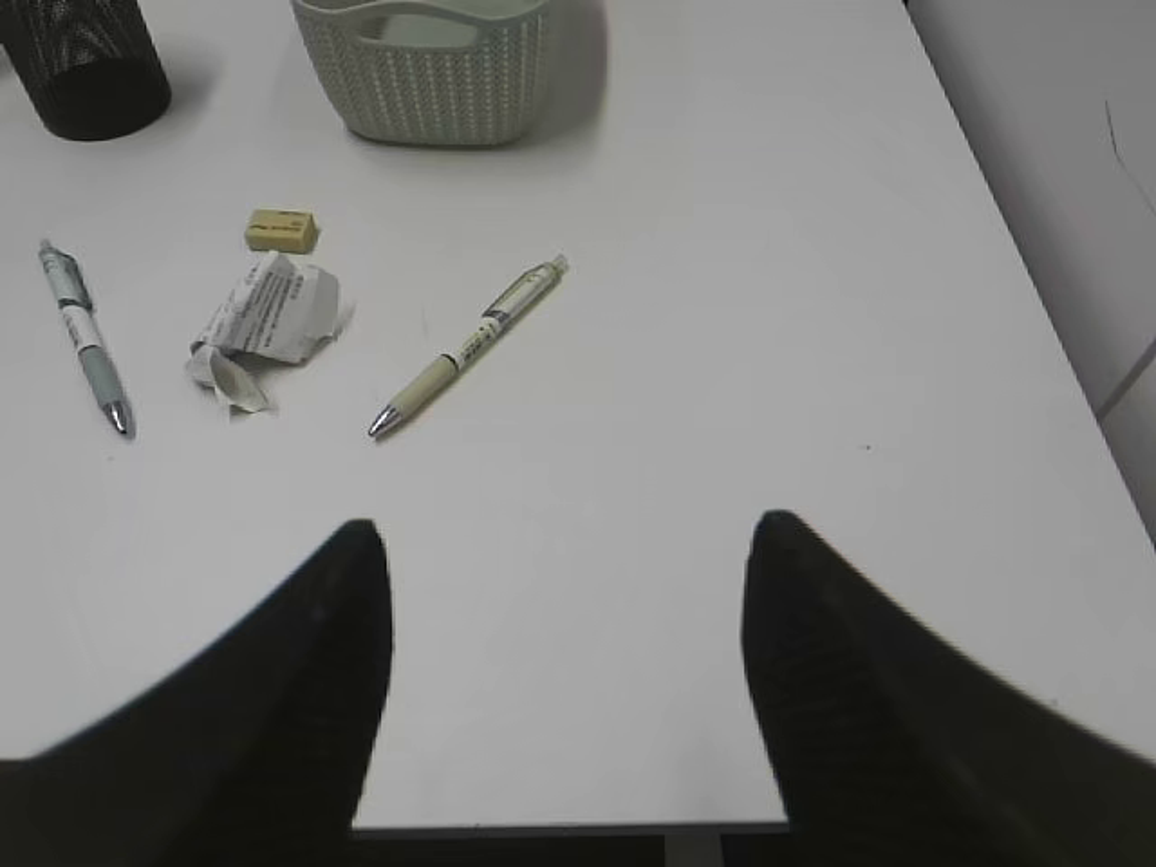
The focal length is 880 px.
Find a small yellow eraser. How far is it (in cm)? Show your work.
Pixel: (275, 230)
Opposite edges: (248, 229), (316, 233)
Size in the image = √((316 - 248)² + (233 - 229)²) = 68 px
Actual size ≈ 3.5 cm
Distance = focal length × actual size / size in the image = 880 × 3.5 / 68 = 45.3 cm
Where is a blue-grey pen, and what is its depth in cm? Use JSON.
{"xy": [62, 271], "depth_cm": 45.3}
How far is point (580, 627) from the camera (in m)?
0.352
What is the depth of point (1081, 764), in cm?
6.7
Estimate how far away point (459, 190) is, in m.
0.513
